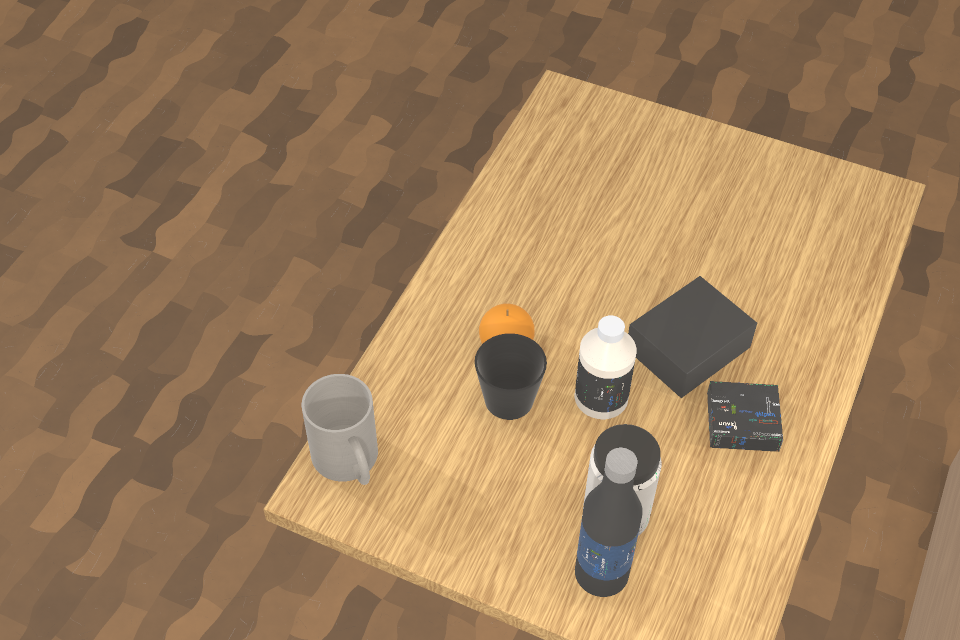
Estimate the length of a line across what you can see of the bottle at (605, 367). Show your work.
Physical span ≈ 6.2 cm
Edges: (578, 364), (632, 370)
Span in pixels = √((632 - 578)² + (370 - 364)²) = 54 px
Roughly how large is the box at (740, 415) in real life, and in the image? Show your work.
Physical span ≈ 8.4 cm
Edges: (708, 414), (780, 418)
Span in pixels = √((780 - 708)² + (418 - 414)²) = 72 px
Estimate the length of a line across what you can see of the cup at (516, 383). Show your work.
Physical span ≈ 9.9 cm
Edges: (502, 334), (525, 414)
Span in pixels = √((525 - 502)² + (414 - 334)²) = 83 px
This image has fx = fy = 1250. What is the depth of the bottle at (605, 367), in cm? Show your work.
Distance from the camera = focal length · physical span / span in pixels = 1250 · 6.2 / 54 = 143.5 cm
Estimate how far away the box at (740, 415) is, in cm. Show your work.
Distance from the camera = focal length · physical span / span in pixels = 1250 · 8.4 / 72 = 145.8 cm
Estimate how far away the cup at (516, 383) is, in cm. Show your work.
Distance from the camera = focal length · physical span / span in pixels = 1250 · 9.9 / 83 = 149.1 cm
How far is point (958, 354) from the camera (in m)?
2.34
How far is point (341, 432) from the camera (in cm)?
137.1
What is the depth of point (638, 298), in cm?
162.3
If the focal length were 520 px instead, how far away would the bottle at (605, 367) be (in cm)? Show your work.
Distance from the camera = focal length · physical span / span in pixels = 520 · 6.2 / 54 = 59.7 cm
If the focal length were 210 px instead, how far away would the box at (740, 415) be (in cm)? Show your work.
Distance from the camera = focal length · physical span / span in pixels = 210 · 8.4 / 72 = 24.5 cm
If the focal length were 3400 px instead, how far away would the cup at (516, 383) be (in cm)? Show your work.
Distance from the camera = focal length · physical span / span in pixels = 3400 · 9.9 / 83 = 405.5 cm
